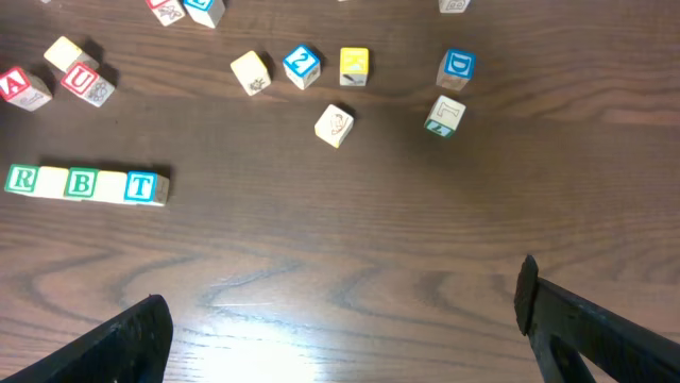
Relative to the gripper, is the green block @ [22, 177] on the left?
Yep
How far to the left or right of where the gripper is pointing is the pale block @ [334, 126]?
Left 0.005 m
Is the pale block @ [334, 126] still farther away than 0.52 m along the line the tool tip is pointing?
Nope
What is the remaining forward travel for the fingers to reach the green block @ [22, 177]?
0.247 m
